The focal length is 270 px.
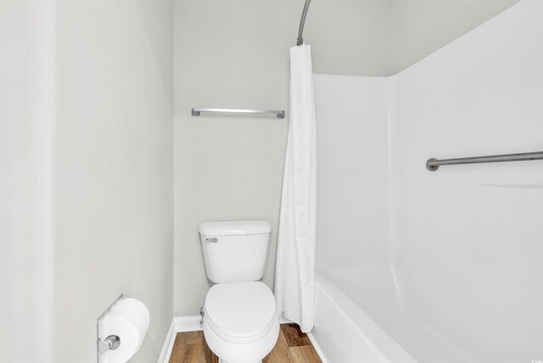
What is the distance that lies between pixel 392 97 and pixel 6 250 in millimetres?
1985

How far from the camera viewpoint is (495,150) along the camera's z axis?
45.2 inches

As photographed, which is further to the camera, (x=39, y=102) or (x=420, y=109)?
(x=420, y=109)

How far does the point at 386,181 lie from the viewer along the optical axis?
5.95 ft

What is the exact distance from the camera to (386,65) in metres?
1.87

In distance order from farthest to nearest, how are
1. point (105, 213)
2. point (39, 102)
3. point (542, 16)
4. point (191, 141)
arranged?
point (191, 141), point (542, 16), point (105, 213), point (39, 102)

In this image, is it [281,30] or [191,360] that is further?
[281,30]

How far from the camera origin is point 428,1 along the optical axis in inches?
61.8

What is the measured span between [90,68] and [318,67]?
146cm

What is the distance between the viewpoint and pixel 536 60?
1.01 metres

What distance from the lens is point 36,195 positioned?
44 cm

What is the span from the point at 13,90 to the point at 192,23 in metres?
1.47

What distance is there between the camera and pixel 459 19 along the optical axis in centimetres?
138

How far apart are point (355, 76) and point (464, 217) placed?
3.55ft

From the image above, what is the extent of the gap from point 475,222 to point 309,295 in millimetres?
885

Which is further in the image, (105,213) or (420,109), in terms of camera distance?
(420,109)

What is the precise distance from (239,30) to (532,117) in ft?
5.04

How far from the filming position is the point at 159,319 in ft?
4.16

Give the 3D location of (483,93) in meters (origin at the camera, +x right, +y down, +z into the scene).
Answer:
(0.95, -0.40, 1.20)

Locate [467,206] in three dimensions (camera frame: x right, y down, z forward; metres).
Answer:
(0.93, 0.12, 1.27)

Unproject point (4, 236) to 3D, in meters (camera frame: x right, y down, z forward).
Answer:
(-0.40, 0.08, 0.40)

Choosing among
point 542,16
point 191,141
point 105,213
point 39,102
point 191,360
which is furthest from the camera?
point 191,141

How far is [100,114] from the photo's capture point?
26.4 inches
